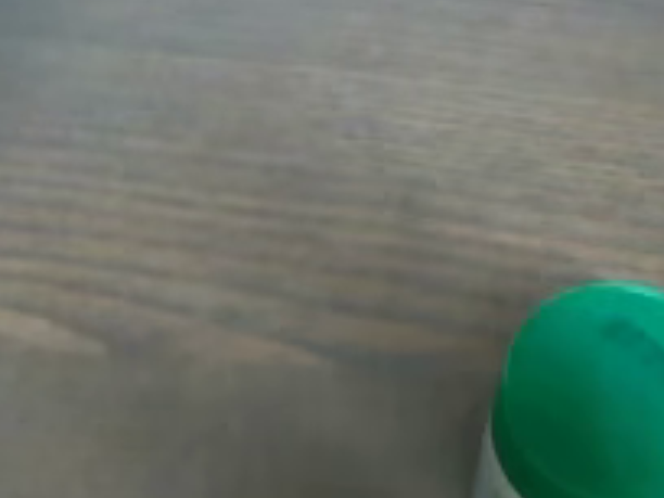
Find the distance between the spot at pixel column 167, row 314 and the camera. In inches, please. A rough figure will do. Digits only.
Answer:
15
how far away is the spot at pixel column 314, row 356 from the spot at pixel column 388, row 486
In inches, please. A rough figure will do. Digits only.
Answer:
2
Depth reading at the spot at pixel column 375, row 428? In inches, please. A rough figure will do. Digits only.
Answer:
14
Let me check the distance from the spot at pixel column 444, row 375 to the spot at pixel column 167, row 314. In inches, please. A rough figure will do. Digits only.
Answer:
4
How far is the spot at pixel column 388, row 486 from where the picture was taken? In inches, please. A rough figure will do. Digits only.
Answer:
13
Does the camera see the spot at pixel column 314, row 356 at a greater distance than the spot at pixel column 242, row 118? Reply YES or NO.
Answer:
NO.
